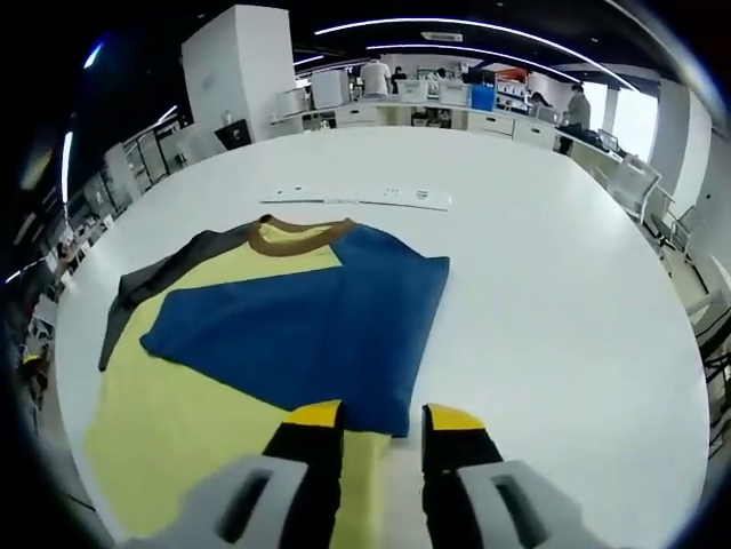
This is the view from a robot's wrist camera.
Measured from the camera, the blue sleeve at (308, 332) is 0.172m away.
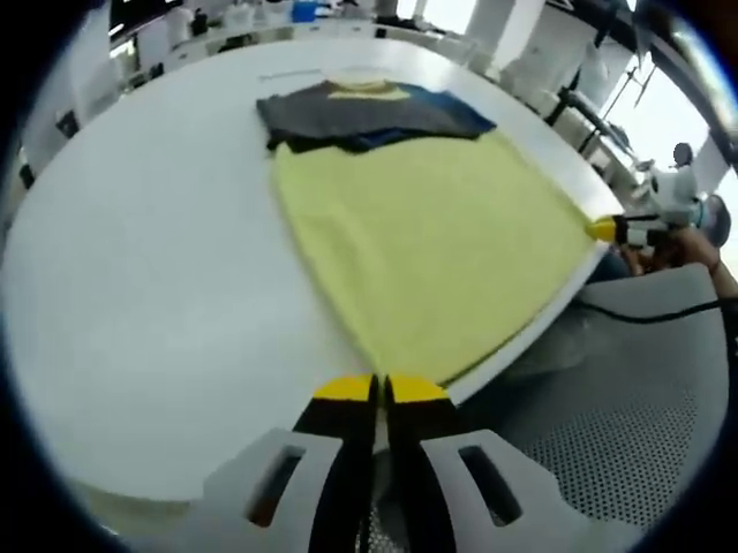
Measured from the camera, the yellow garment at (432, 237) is 0.188m away.
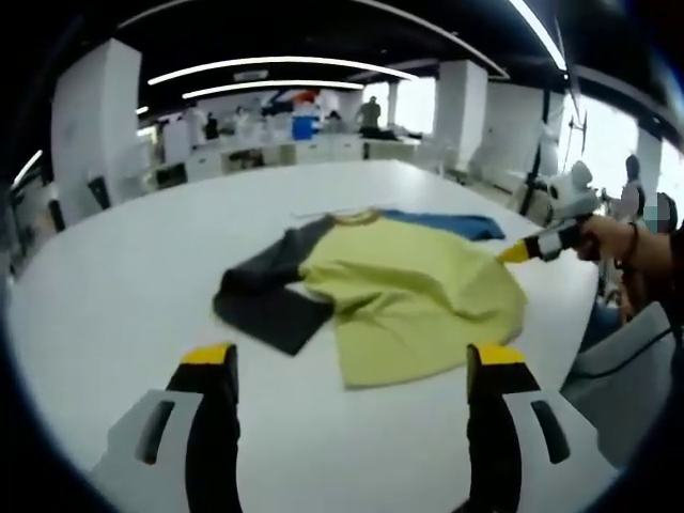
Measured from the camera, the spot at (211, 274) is 0.332m away.
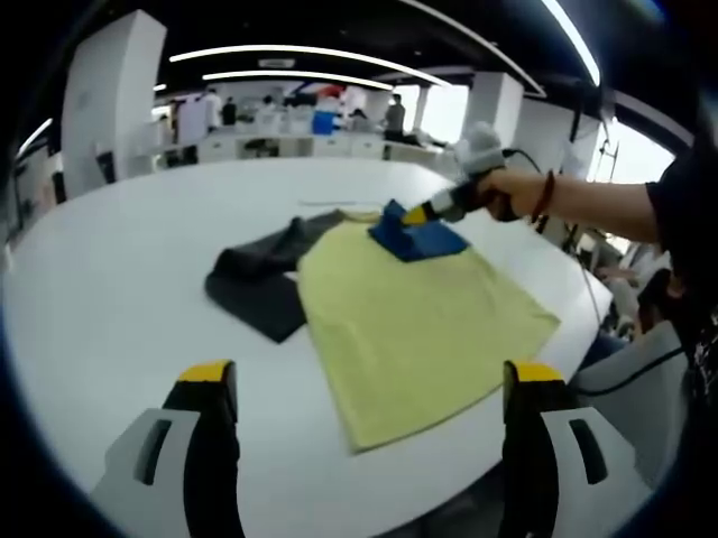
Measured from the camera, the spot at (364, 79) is 5.143m away.
